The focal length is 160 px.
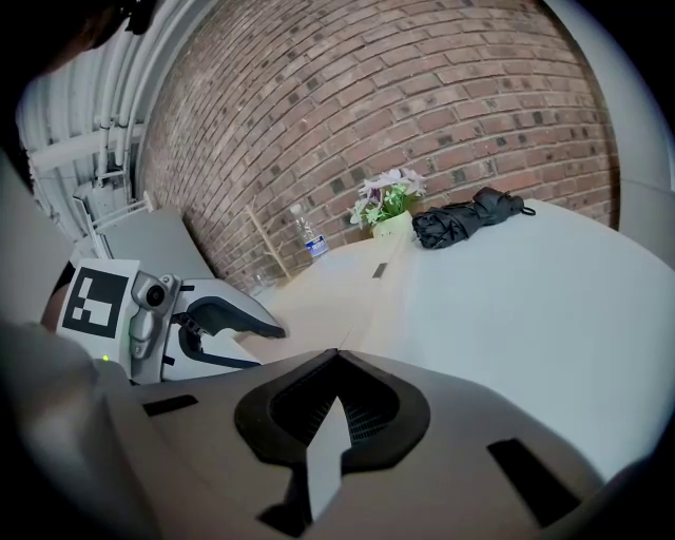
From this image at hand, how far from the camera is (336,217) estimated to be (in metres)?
0.539

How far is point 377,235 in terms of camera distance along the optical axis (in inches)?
16.80

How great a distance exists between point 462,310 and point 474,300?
2.3cm

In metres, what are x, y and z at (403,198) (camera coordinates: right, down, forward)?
(0.165, -0.179, 0.360)

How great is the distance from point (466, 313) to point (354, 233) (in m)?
0.444

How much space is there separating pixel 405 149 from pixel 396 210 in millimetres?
198

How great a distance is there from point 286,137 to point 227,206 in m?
0.460

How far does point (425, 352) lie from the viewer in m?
0.146

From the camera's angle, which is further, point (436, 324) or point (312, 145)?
point (312, 145)

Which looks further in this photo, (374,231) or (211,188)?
(211,188)

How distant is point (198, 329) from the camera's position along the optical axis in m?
0.128

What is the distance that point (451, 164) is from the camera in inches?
13.41

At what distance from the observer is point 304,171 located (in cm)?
48.9

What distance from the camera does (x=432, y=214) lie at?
0.931 feet

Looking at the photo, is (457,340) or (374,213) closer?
(457,340)

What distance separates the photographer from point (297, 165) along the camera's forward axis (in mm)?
483

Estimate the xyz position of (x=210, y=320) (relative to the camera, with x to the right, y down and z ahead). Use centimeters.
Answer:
(-13.0, 5.1, 13.3)

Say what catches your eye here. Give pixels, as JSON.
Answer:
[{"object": "folder", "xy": [327, 291]}]
